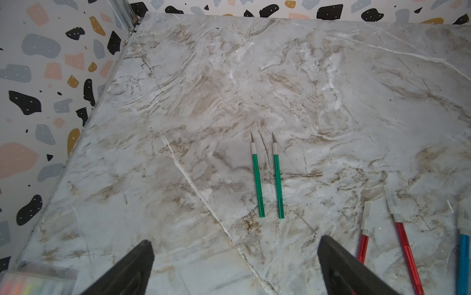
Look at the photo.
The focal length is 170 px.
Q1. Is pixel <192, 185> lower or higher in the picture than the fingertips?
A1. Pixel <192, 185> is higher in the picture.

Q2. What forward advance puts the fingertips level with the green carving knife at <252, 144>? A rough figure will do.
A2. Still 8 inches.

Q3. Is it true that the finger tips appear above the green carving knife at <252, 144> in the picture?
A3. No.

